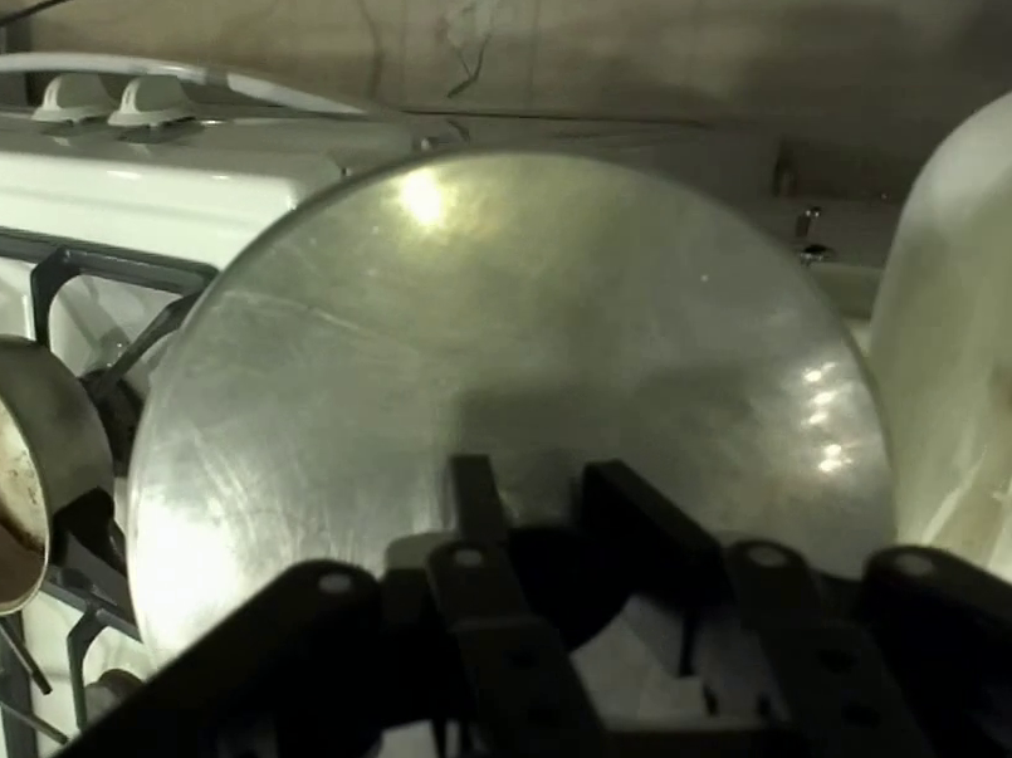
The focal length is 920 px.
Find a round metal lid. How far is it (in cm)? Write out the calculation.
Position in the image: (521, 307)
Edge pixels: (141, 426), (848, 339)
Size in the image = sqrt((848 - 141)^2 + (426 - 339)^2) = 712 px
True size: about 13.3 cm
Distance = focal length * true size / size in the image = 920 * 13.3 / 712 = 17.2 cm
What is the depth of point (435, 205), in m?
0.17
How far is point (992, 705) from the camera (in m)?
0.10
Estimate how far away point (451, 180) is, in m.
0.17
